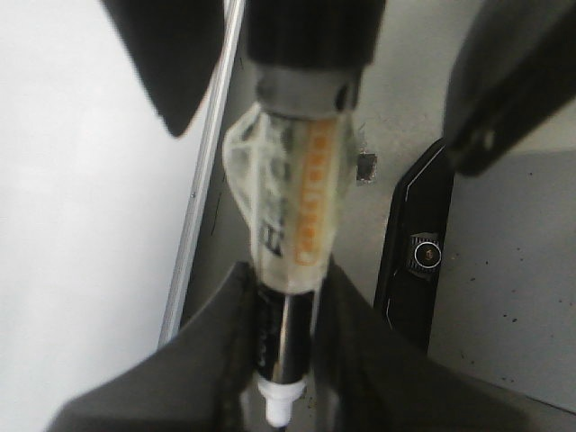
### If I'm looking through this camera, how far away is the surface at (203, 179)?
I'd say 39.4 centimeters.

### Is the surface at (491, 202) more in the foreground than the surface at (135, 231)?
Nope

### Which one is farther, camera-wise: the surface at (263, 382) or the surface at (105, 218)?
The surface at (105, 218) is farther.

